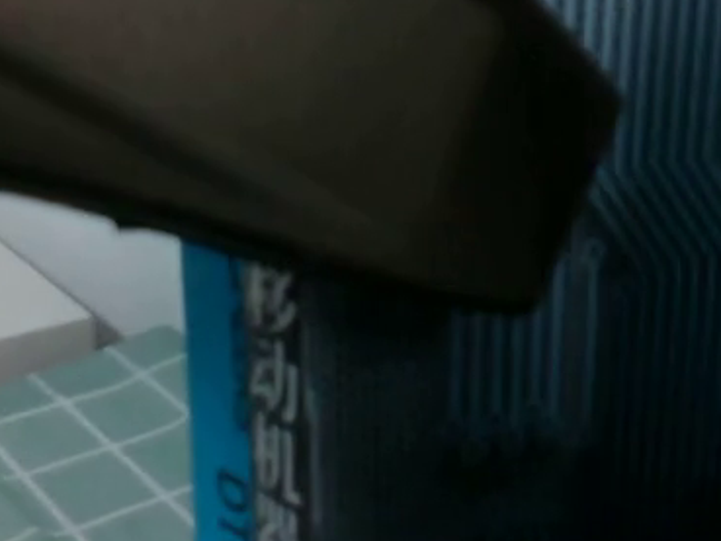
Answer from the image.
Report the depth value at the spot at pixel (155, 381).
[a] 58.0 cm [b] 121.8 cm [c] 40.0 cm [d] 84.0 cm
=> [a]
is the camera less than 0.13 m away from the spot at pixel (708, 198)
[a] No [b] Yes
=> [b]
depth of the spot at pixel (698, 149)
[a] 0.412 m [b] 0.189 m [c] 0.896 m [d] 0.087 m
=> [d]
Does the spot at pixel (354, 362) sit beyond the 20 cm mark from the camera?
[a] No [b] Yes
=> [a]
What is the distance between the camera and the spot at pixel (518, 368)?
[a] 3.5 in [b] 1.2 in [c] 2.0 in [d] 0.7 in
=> [a]
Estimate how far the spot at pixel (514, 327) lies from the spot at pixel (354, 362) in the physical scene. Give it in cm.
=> 1.2 cm
